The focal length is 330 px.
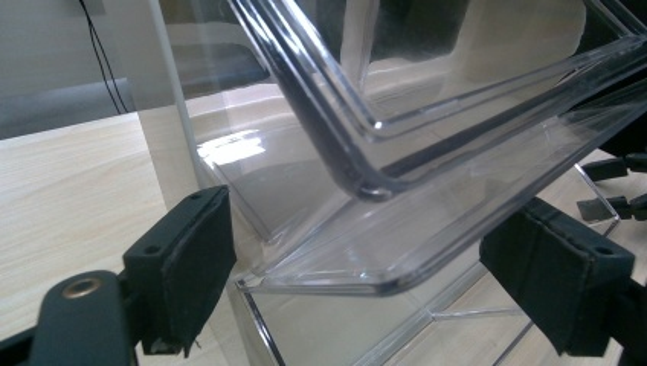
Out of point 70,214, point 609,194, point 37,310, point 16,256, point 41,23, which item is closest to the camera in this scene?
point 37,310

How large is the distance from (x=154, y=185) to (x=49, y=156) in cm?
12.7

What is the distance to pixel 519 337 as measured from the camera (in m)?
0.243

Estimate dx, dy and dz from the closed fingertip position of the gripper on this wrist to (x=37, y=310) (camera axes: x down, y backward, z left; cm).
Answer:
(8.0, -11.3, 20.7)

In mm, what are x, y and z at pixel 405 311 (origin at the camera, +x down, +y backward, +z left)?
(97, -249, -61)

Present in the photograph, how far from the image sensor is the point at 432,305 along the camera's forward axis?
25.6cm

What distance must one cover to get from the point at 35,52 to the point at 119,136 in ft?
3.977

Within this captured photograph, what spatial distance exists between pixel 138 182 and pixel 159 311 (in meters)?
0.307

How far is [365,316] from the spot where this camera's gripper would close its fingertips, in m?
0.160

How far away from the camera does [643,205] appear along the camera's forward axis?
0.308 metres

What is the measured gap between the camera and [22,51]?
3.822 feet

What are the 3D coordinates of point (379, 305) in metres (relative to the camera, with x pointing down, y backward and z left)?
(0.093, -0.251, -0.042)

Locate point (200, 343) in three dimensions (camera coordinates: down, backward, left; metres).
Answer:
(0.107, -0.220, 0.082)

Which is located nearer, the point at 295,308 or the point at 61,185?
the point at 295,308

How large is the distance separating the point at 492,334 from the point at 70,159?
1.404 feet

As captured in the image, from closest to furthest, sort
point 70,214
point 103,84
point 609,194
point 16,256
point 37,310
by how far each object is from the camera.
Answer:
1. point 37,310
2. point 16,256
3. point 70,214
4. point 609,194
5. point 103,84

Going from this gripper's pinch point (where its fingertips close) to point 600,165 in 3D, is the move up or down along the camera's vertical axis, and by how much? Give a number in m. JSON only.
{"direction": "up", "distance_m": 0.029}

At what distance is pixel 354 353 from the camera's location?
0.224m

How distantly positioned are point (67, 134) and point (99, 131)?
0.108 ft

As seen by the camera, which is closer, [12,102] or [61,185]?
[61,185]

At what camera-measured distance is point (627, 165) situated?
373mm

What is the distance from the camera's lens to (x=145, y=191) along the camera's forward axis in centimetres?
32.2

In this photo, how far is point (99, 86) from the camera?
54.87 inches

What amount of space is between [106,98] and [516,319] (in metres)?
1.596

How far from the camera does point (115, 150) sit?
365 mm

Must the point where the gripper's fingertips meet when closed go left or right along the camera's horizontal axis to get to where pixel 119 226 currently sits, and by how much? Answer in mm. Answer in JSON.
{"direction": "left", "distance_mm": 187}
